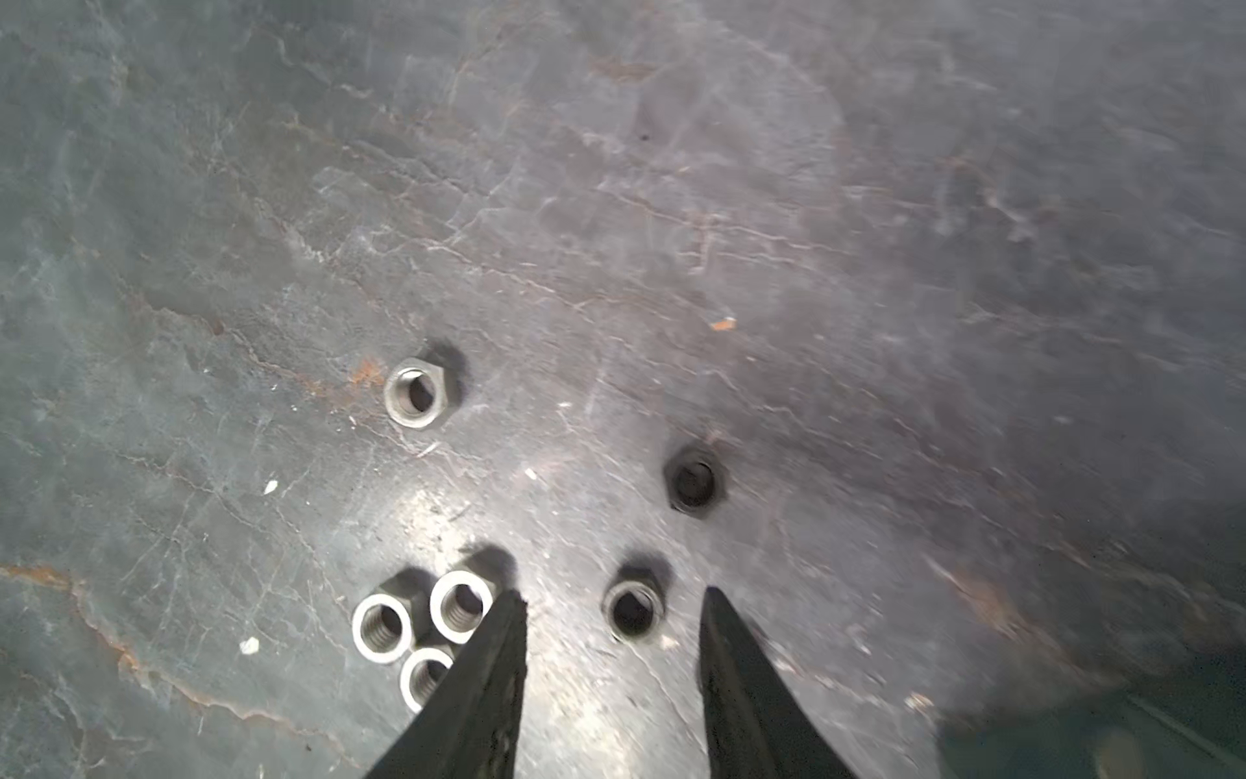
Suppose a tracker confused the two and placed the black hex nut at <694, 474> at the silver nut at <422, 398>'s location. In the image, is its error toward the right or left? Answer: left
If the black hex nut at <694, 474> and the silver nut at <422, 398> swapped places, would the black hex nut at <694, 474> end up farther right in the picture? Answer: no
